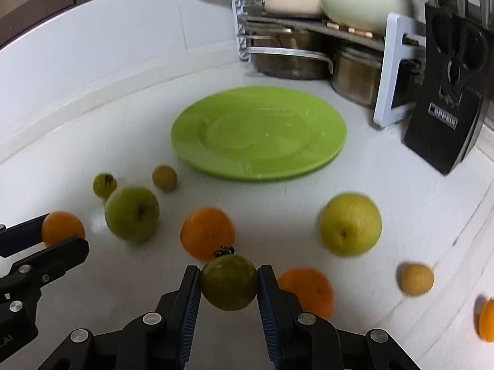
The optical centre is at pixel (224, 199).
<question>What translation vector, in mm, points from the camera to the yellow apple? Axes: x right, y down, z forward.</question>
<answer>(83, 14, 155)</answer>
